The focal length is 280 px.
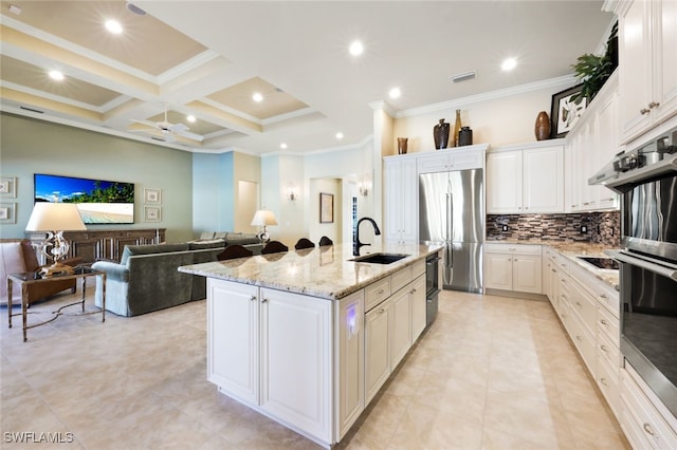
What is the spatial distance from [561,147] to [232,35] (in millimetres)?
4472

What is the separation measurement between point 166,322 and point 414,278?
294 centimetres

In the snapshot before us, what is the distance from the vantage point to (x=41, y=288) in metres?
3.84

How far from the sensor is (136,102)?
495 centimetres

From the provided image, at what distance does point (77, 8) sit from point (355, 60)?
119 inches

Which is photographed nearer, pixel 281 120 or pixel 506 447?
pixel 506 447

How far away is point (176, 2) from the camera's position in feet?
8.09

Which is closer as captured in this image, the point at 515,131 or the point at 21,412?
the point at 21,412

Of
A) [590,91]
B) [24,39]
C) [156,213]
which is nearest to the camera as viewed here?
[590,91]

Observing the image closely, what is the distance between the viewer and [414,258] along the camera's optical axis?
2.38 metres

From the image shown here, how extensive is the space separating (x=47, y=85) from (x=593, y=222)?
866 cm

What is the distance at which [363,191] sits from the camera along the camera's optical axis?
24.0 ft

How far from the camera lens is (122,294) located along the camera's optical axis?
138 inches

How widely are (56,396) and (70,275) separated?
1886 mm

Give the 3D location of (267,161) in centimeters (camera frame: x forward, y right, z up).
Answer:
(825, -212, 190)

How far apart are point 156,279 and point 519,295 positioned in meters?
5.18

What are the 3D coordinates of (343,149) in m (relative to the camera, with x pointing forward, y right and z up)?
(7.60, 0.13, 2.07)

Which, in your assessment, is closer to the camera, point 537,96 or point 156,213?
point 537,96

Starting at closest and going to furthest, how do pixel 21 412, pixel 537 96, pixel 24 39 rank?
pixel 21 412
pixel 24 39
pixel 537 96

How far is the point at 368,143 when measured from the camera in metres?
6.93

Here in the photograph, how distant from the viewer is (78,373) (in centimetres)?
222

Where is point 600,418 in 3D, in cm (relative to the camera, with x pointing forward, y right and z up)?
(171, 161, -119)

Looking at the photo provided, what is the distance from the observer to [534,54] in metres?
3.40
